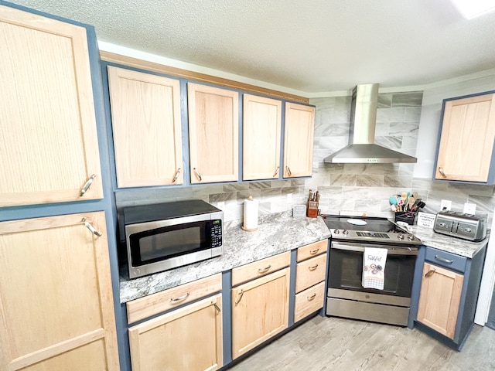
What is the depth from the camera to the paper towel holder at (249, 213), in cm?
196.0
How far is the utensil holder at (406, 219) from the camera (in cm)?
220.7
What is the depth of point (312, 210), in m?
2.41
